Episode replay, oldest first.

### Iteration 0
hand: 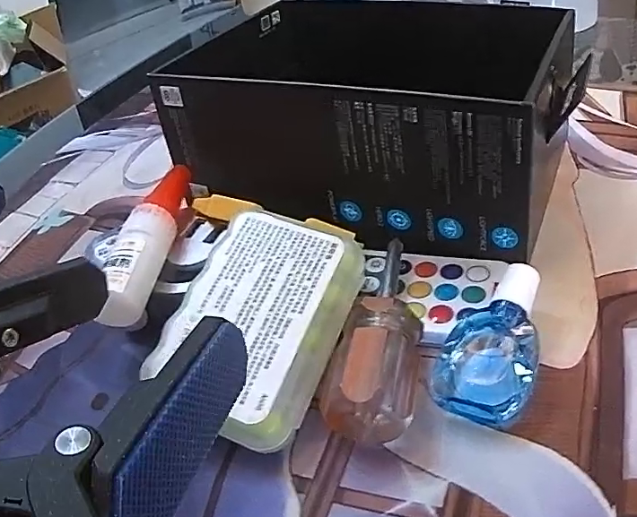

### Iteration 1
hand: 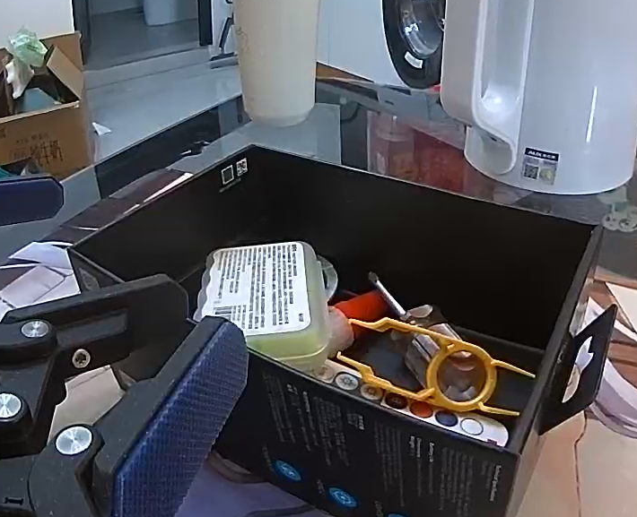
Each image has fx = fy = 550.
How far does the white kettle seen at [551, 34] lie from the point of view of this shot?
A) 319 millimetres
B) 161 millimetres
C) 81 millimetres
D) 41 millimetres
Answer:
A
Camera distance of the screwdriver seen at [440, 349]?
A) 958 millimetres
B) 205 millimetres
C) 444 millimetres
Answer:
B
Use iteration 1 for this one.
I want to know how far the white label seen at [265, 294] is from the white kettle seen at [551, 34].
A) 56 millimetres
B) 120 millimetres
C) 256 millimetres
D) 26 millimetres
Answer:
C
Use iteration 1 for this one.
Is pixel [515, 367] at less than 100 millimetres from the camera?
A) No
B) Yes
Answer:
A
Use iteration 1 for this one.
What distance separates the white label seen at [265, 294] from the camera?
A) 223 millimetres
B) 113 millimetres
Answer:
A
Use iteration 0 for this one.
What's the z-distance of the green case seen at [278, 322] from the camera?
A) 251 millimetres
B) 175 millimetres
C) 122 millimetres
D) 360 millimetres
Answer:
B
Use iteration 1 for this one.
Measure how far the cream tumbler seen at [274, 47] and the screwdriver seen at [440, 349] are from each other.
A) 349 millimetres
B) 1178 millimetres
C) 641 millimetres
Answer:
A
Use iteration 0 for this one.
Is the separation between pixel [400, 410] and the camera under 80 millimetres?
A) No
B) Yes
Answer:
A
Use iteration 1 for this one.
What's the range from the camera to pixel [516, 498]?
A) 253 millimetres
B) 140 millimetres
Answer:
B
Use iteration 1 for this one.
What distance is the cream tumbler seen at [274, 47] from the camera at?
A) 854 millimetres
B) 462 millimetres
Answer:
B
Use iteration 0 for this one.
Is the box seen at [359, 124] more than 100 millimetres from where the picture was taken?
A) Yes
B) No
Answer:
A
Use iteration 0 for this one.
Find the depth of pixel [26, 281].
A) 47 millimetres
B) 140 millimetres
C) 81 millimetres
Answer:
B
